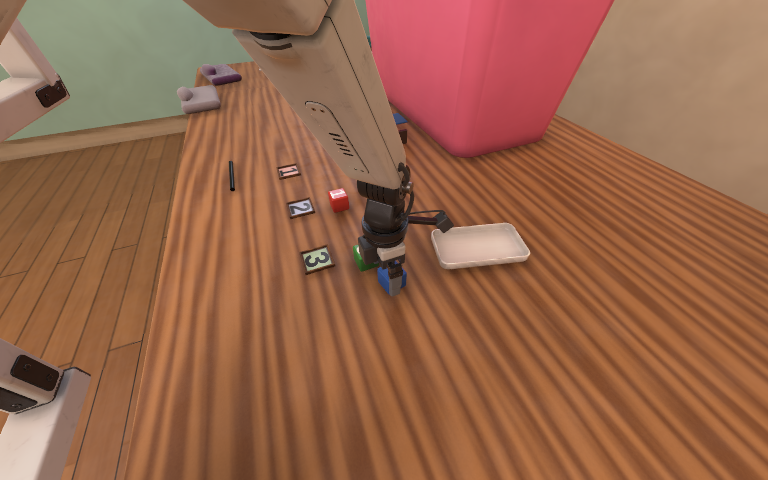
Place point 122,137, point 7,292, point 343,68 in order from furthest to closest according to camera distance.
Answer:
point 122,137 > point 7,292 > point 343,68

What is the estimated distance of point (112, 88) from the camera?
98.96 inches

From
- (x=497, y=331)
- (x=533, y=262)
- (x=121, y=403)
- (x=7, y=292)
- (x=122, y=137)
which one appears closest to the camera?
(x=497, y=331)

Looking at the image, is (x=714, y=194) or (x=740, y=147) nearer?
(x=714, y=194)

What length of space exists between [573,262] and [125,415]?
64.93 inches

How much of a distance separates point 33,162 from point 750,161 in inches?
211.06

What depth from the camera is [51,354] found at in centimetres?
134.3

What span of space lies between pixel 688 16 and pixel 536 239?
7.768 ft

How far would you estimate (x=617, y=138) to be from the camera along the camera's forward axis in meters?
2.35

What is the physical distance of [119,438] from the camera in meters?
1.10

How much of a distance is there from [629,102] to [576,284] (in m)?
2.50

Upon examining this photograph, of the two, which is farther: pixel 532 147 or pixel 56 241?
pixel 56 241

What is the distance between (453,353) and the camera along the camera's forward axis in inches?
17.78

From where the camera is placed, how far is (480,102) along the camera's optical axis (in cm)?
74.0

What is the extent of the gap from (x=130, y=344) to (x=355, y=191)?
141.2 centimetres

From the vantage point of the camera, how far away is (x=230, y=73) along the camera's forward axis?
4.626 ft

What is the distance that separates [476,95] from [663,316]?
592 mm

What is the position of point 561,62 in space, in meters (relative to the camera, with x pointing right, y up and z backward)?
(0.453, 0.453, -0.746)

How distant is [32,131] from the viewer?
249.9cm

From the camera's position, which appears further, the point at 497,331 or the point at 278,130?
the point at 278,130

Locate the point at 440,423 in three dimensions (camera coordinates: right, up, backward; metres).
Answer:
(0.074, -0.242, -0.385)

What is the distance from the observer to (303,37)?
16.1 cm

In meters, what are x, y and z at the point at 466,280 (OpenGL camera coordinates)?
(0.155, -0.076, -0.551)
